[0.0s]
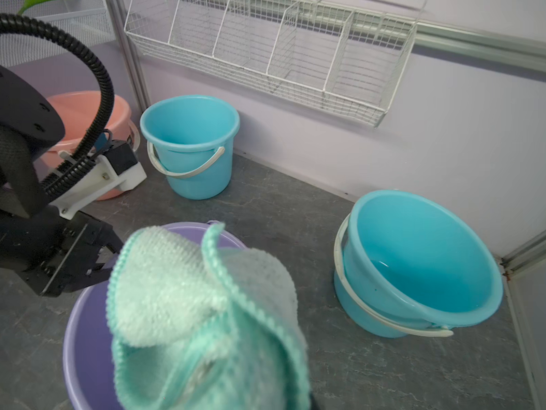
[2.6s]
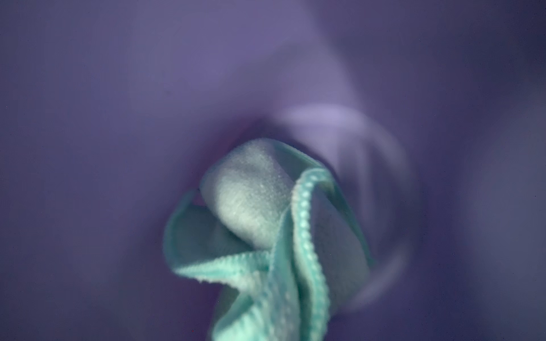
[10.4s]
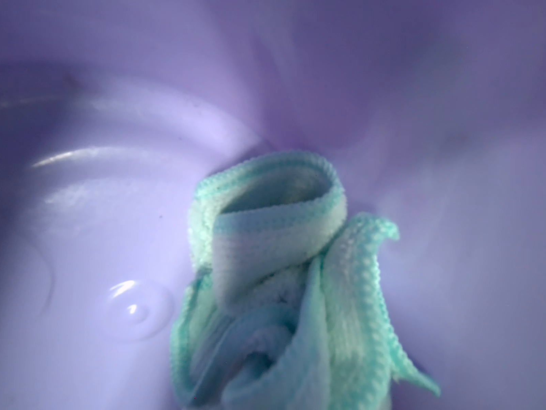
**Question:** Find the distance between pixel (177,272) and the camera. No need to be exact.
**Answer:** Roughly 9 cm

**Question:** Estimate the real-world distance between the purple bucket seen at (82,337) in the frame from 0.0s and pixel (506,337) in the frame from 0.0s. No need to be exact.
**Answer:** Roughly 71 cm

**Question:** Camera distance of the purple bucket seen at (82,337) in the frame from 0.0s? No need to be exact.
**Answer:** Roughly 23 cm

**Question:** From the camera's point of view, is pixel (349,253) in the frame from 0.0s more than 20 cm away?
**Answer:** Yes

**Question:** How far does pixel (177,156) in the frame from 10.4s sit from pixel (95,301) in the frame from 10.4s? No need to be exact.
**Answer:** Roughly 5 cm

